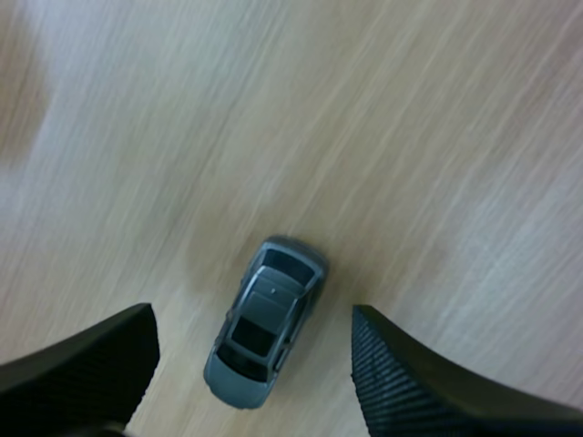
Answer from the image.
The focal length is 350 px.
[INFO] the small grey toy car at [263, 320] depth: 12.0 cm
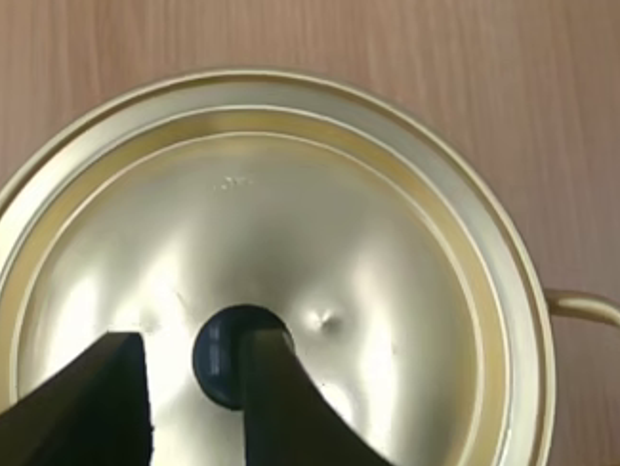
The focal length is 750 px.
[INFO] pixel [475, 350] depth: 22.2 cm
